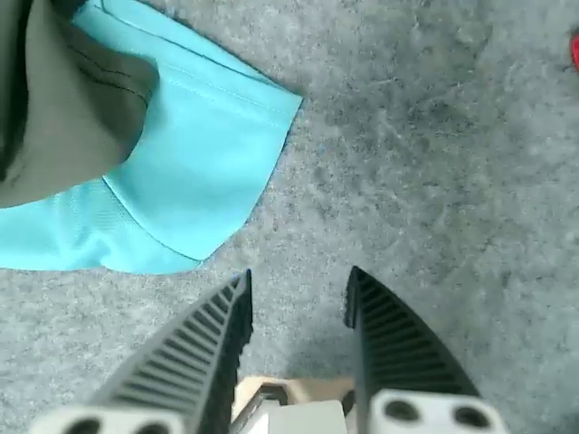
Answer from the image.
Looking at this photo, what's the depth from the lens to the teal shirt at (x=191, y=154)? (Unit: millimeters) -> 205 millimeters
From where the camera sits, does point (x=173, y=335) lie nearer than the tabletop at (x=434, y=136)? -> Yes
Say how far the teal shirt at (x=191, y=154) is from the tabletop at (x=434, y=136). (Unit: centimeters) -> 12.5 centimeters
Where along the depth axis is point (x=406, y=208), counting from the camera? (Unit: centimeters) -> 22.0 centimeters
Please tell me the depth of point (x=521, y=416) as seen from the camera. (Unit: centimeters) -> 25.6 centimeters
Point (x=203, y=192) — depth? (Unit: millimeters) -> 204 millimeters
